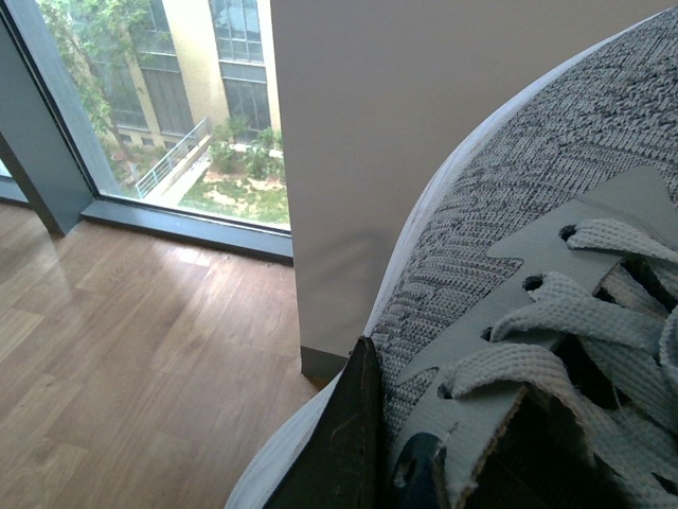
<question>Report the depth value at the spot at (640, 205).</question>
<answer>It's roughly 8.3 cm from the lens.</answer>
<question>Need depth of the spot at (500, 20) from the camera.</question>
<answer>It's roughly 37.5 cm from the lens.</answer>
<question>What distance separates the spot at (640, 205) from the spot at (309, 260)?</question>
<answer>About 61.3 cm.</answer>
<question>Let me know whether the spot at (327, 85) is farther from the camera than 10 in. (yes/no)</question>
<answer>Yes.</answer>
